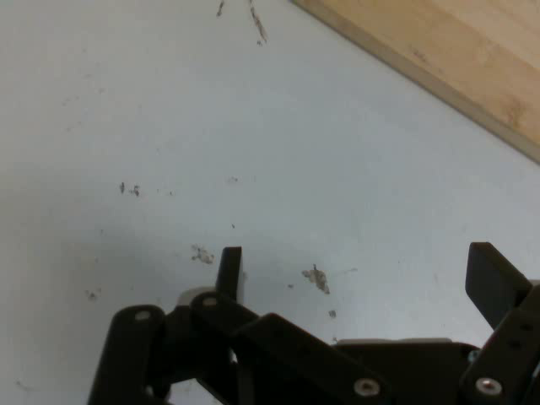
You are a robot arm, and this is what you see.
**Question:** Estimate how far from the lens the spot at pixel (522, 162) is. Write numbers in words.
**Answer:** Thirty-five centimetres.

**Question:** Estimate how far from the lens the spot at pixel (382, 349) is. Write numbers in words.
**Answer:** Twelve centimetres.

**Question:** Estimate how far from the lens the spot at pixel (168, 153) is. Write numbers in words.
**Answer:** Thirty-three centimetres.

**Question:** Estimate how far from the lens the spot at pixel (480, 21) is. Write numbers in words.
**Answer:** Thirty-five centimetres.

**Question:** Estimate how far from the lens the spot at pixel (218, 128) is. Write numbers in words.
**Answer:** Thirty-three centimetres.

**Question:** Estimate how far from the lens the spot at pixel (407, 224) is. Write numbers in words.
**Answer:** Thirty-three centimetres.

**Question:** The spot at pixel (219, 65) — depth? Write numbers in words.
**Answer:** Thirty-four centimetres.

